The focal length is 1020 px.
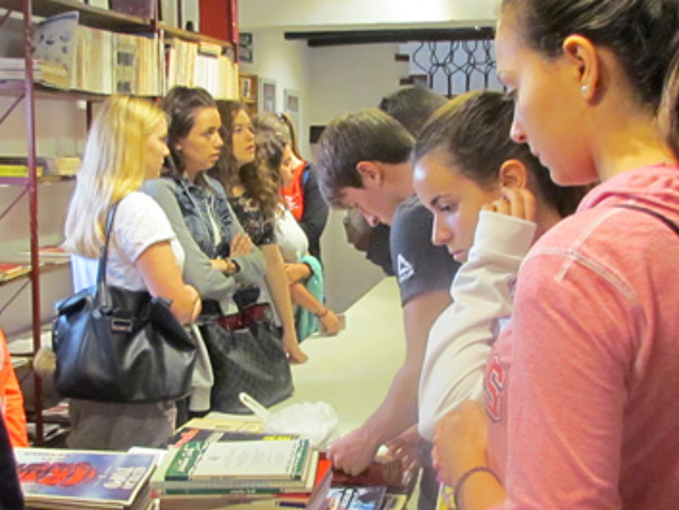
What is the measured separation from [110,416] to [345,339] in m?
1.23

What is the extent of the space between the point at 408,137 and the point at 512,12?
51.3 inches

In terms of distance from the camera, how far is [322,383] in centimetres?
292

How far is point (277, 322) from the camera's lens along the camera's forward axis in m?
3.03

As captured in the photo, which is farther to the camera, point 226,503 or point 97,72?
point 97,72

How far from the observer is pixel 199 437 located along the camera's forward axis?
1.61 m

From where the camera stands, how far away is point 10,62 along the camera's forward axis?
4042 mm

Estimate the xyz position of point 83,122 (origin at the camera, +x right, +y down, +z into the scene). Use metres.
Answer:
(-1.33, -0.69, 5.27)

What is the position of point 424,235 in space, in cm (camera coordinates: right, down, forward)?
(16, -3, 192)

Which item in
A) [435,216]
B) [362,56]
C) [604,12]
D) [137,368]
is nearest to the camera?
[604,12]

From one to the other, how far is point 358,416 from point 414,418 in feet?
2.17

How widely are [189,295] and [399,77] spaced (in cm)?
728

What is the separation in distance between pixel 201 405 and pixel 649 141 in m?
1.92

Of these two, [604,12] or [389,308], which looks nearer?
[604,12]

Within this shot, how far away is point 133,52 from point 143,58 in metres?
0.09

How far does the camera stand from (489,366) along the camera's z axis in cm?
114

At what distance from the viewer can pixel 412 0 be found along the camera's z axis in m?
6.98

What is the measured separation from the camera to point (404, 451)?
1.91 metres

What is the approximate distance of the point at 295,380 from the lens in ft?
9.82

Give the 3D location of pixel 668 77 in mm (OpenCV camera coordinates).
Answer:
(314, -168, 1003)

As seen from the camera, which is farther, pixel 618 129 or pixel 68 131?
pixel 68 131

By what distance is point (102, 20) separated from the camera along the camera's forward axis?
16.0 ft

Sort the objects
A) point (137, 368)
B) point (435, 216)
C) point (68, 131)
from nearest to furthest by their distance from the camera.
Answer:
point (435, 216) < point (137, 368) < point (68, 131)
